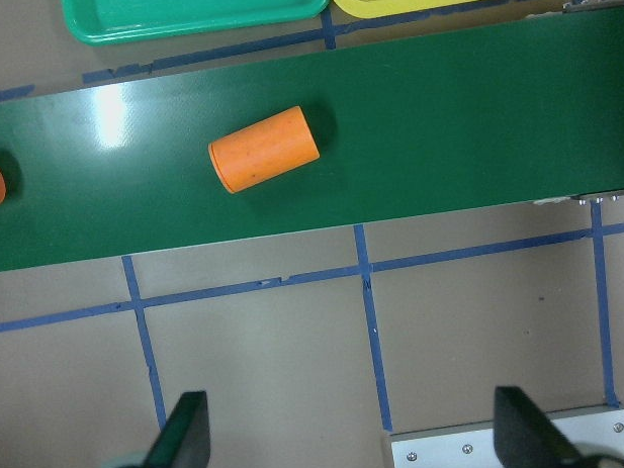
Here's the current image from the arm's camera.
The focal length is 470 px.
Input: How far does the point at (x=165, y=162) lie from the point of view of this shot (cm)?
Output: 40.7cm.
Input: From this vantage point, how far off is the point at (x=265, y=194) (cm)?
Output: 40.8cm.
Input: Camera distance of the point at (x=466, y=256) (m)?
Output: 0.482m.
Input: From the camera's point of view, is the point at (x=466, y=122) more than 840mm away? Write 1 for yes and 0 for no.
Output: 0
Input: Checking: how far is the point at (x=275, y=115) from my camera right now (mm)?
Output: 381mm.
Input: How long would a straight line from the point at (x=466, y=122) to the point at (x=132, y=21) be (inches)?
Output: 13.0in.
